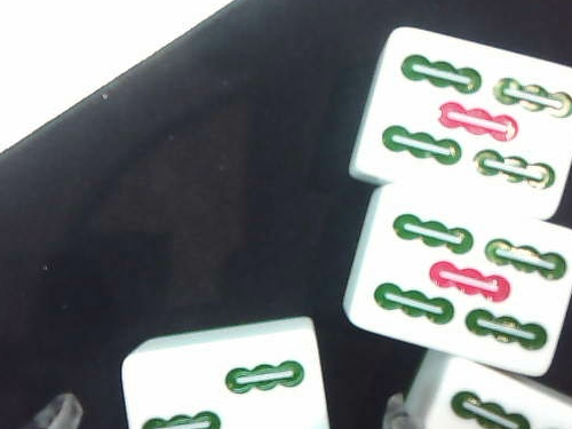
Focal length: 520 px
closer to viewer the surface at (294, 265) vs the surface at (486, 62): surface at (486, 62)
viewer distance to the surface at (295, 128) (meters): 0.135
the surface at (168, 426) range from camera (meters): 0.114
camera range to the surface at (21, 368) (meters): 0.136
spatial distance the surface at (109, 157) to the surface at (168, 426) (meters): 0.069
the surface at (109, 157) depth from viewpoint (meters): 0.136
